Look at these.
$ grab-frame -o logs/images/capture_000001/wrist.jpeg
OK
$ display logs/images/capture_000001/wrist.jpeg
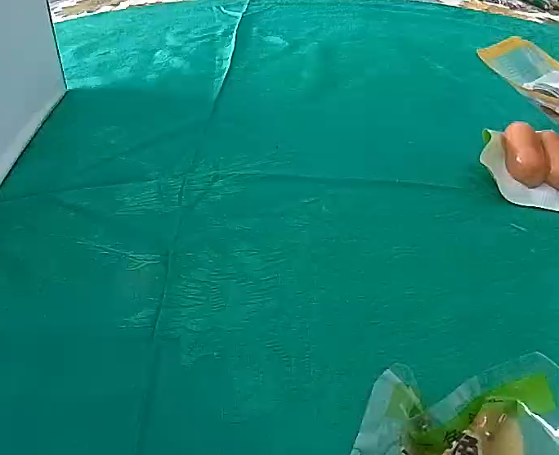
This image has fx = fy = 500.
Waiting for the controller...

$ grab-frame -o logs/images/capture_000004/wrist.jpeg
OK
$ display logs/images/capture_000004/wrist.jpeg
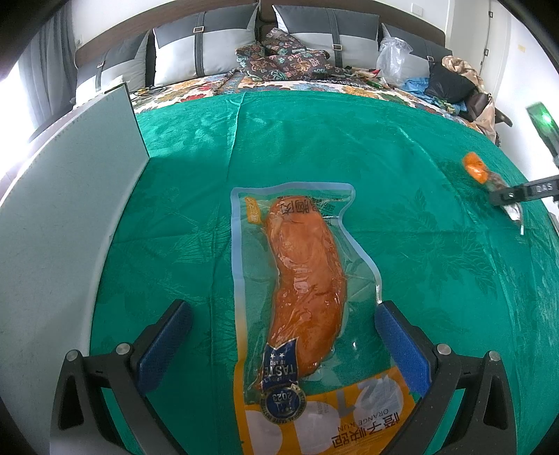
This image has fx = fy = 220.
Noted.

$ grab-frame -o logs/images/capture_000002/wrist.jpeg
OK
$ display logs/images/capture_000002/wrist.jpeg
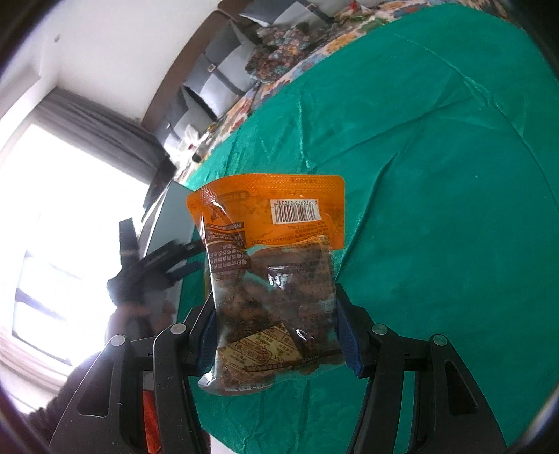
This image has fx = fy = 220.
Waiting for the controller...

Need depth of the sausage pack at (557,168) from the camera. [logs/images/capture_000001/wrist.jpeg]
Roughly 8.5 inches.

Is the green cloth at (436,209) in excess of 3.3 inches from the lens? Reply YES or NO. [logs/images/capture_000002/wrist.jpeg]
YES

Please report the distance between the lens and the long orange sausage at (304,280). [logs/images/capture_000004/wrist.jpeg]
4.3 inches from the camera.

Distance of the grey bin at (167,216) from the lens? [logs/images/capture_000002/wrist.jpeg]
Looks like 19.0 inches.

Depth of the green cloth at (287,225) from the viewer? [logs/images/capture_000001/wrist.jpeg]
It's roughly 7.8 inches from the lens.

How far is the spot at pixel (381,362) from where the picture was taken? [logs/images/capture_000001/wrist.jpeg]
5.8 inches.

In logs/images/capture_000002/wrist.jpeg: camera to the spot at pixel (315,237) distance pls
It's roughly 4.1 inches from the lens.

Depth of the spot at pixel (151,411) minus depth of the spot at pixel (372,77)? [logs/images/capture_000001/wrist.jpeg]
Estimated -7.1 inches.

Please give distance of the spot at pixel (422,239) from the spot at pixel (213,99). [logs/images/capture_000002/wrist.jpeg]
59.4 inches

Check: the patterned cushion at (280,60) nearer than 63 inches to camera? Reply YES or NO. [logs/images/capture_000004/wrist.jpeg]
YES

